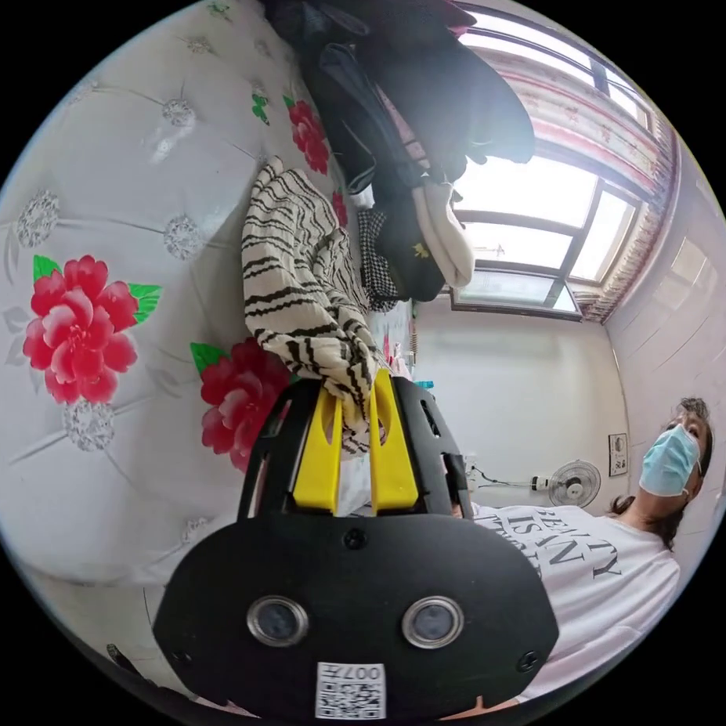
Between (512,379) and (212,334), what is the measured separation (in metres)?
2.226

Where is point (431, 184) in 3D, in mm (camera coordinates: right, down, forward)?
(140, -365, 354)

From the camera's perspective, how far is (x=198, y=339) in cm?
13.5

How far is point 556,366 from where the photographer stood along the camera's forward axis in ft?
5.471

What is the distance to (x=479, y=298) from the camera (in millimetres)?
1917

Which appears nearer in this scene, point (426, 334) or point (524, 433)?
point (524, 433)

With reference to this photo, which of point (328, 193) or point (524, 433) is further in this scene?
point (524, 433)

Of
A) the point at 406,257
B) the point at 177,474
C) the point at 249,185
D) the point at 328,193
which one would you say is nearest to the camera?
the point at 177,474

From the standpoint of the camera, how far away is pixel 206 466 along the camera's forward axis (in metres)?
0.134

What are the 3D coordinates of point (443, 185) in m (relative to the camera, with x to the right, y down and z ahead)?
(0.162, -0.356, 0.341)

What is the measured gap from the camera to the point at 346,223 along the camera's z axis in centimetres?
41.0

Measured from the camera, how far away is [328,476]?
6.6cm

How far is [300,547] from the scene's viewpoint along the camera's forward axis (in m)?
0.042

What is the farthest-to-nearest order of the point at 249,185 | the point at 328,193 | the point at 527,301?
1. the point at 527,301
2. the point at 328,193
3. the point at 249,185

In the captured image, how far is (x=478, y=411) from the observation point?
1789 millimetres

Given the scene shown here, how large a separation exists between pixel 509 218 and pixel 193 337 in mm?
2244

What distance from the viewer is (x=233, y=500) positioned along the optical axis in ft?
0.502

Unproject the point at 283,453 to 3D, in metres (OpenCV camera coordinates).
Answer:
(-0.028, 0.032, 0.071)

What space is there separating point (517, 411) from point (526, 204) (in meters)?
1.795

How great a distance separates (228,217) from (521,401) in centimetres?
225.0

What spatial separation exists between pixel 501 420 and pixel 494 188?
1951mm

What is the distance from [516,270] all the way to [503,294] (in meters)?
0.291

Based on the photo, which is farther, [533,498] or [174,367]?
[533,498]
